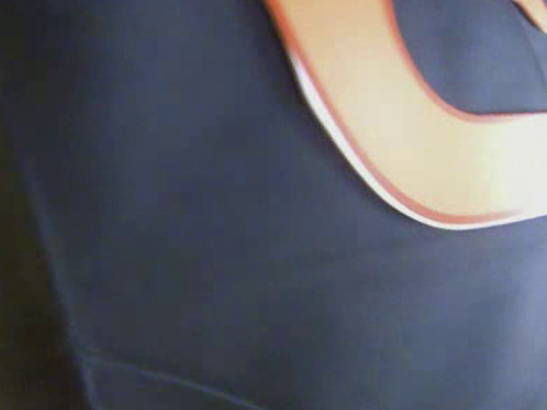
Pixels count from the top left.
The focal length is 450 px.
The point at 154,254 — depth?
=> Maybe 20 centimetres.
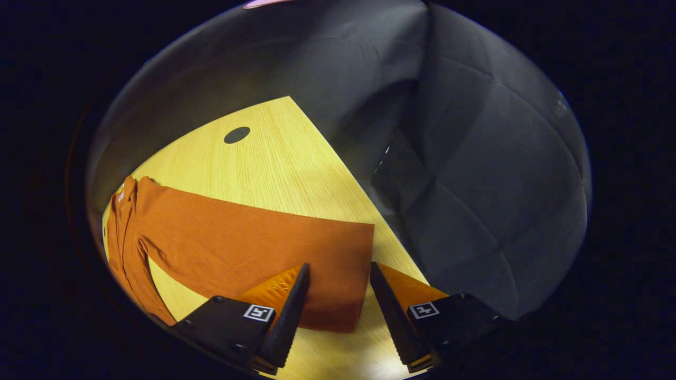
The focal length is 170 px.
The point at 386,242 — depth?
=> Maybe 16 centimetres.
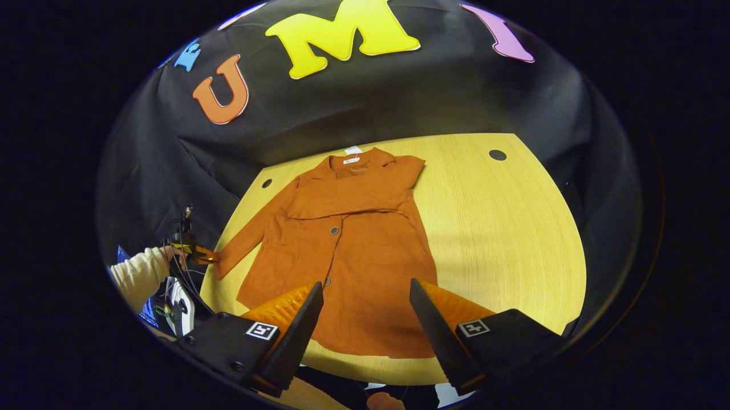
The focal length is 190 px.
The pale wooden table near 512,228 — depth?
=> Maybe 29 centimetres.
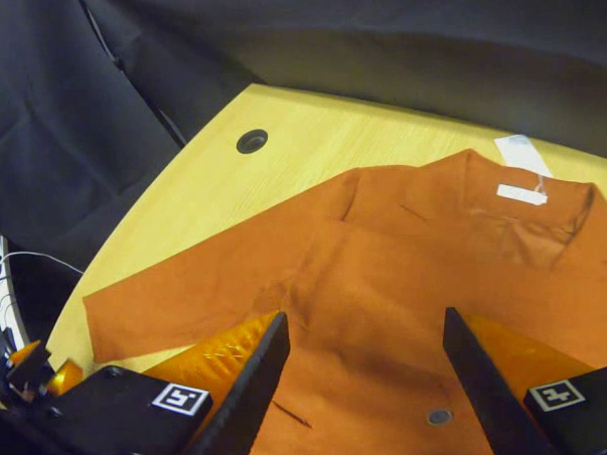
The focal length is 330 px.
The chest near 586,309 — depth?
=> Maybe 22 centimetres.
